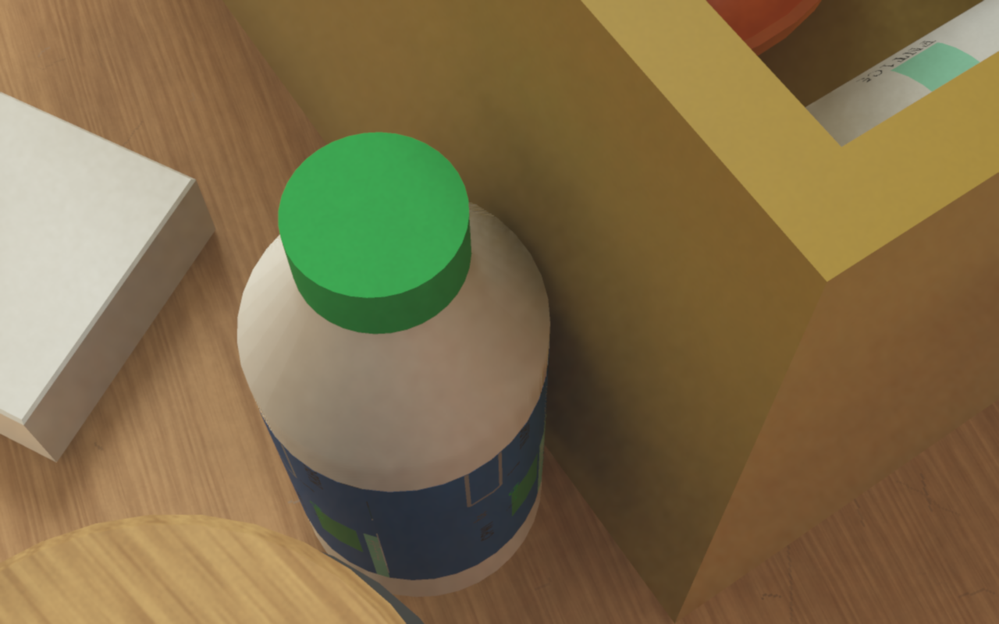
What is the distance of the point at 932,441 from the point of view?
32.4 cm

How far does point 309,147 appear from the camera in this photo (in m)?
0.37

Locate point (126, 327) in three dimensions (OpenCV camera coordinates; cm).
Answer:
(-9.1, 0.4, 33.4)

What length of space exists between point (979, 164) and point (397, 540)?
0.15 meters

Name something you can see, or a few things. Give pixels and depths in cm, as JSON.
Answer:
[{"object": "bottle", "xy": [400, 364], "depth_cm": 22.4}]

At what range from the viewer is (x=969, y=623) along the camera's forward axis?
311mm

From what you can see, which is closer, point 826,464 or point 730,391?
point 730,391

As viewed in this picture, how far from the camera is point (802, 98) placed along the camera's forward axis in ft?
1.22

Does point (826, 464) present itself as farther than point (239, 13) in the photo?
No

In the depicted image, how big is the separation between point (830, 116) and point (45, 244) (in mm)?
187

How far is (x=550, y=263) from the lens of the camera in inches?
9.82

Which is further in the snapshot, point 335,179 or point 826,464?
point 826,464

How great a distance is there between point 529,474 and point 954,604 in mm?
108

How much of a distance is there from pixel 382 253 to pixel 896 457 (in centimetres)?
15.3

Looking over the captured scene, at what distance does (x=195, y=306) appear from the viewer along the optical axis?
1.144 ft

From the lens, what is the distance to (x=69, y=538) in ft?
0.59

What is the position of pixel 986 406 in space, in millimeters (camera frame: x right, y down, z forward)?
(119, 23, 332)

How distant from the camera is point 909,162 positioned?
166 mm
